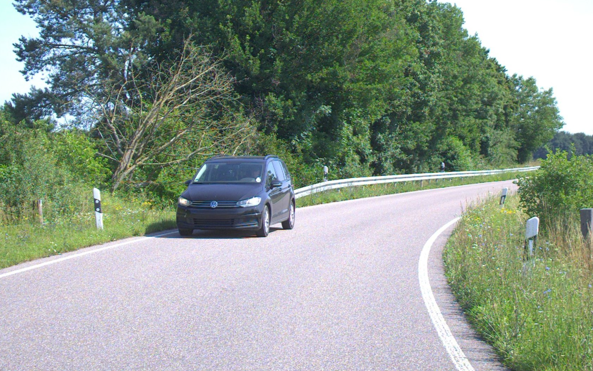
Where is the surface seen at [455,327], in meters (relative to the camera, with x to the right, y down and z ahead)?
(1.46, 1.30, 11.06)

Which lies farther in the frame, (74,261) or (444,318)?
(74,261)

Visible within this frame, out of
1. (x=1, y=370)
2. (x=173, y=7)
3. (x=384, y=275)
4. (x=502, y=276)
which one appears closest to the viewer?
(x=1, y=370)

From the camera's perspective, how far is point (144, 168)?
126 ft

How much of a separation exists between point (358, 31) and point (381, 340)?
128 feet

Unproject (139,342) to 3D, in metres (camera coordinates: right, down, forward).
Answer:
(-1.29, 1.28, 9.86)

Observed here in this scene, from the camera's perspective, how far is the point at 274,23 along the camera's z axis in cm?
4726

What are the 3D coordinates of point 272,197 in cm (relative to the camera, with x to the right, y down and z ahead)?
(-49, 24, 2439)

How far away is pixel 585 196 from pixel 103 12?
38098 millimetres

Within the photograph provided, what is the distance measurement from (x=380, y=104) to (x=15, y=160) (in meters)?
19.0

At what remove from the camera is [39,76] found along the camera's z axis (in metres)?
50.3

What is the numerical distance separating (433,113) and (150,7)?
80.4ft

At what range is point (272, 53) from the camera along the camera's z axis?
163 feet

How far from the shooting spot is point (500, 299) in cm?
1131

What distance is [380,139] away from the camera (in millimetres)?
58256

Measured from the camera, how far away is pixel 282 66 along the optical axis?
4720 cm

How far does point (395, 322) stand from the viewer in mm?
11347

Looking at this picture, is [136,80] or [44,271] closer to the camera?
[44,271]

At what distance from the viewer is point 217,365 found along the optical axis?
29.1ft

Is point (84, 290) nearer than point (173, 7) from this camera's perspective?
Yes

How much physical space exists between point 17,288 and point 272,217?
414 inches

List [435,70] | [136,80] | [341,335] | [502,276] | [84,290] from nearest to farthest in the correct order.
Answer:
1. [341,335]
2. [502,276]
3. [84,290]
4. [136,80]
5. [435,70]

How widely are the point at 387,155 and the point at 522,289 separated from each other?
51214 mm
